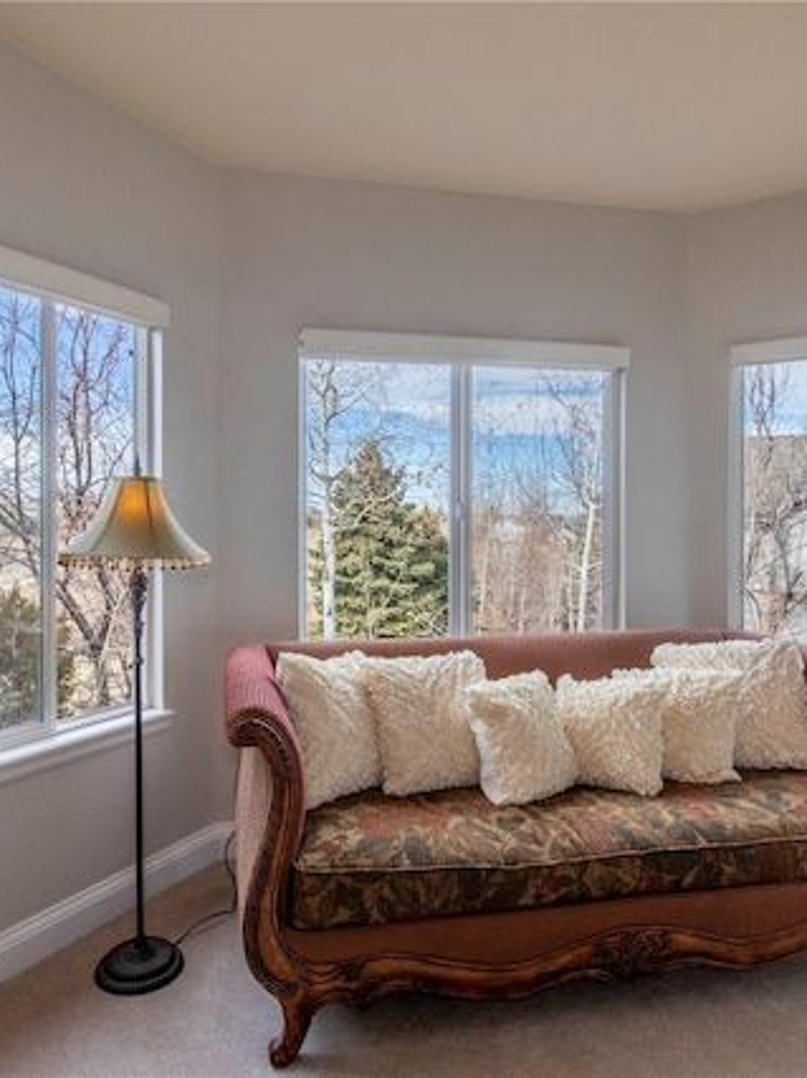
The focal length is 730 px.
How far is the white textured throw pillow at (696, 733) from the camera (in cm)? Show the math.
Edge pixels: (697, 669), (697, 784)
True size ≈ 35.2 cm
Apparent size = 784 - 669 = 115 px
Distance = focal length × true size / apparent size = 730 × 35.2 / 115 = 223.4 cm
